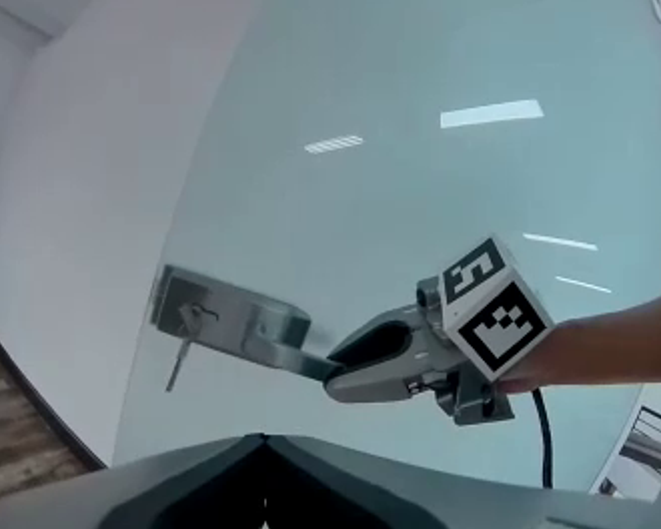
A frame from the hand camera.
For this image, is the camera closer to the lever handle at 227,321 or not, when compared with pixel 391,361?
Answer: No.
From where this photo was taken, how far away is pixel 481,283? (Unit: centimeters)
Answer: It's roughly 19.6 cm from the lens.
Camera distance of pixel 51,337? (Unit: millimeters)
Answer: About 922 mm.
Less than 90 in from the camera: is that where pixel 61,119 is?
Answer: Yes.
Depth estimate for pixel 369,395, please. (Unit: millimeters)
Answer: Roughly 242 mm from the viewpoint.
